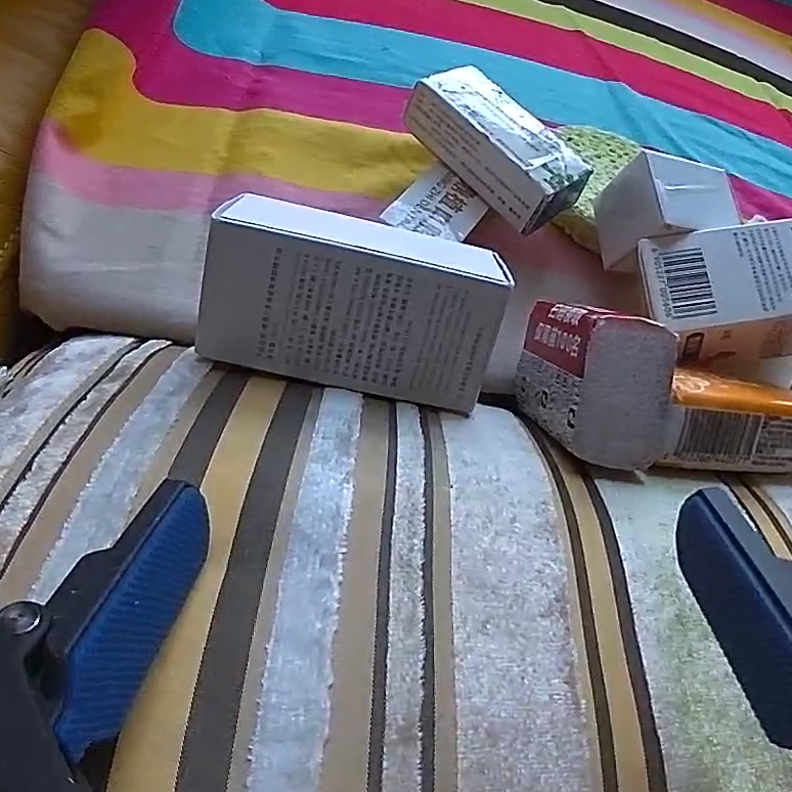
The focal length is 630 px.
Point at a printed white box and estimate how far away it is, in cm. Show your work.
Position in the image: (317, 296)
Endpoints: (204, 270), (495, 337)
Size in pixels = √((495 − 204)² + (337 − 270)²) = 299 px
Real size ≈ 8.2 cm
Distance = focal length × real size / size in pixels = 630 × 8.2 / 299 = 17.3 cm
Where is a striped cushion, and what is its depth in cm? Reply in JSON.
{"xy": [442, 647], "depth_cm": 10.5}
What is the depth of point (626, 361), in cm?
16.4
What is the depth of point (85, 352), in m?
0.174
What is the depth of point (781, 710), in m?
0.062
